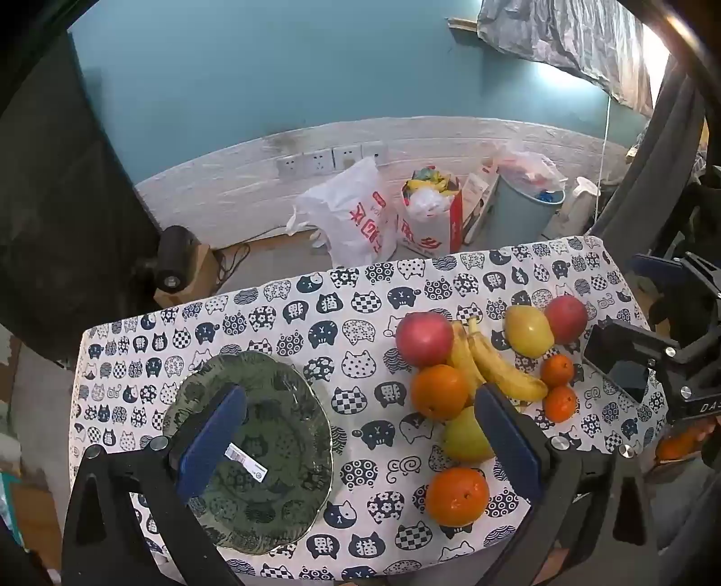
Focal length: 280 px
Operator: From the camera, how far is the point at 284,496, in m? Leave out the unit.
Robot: 0.26
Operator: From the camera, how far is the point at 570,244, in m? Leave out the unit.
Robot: 0.41
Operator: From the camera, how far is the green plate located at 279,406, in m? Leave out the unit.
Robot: 0.32
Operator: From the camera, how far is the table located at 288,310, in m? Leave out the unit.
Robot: 0.38
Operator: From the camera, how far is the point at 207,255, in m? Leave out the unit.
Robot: 0.88
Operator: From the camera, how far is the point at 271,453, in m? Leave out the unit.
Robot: 0.29
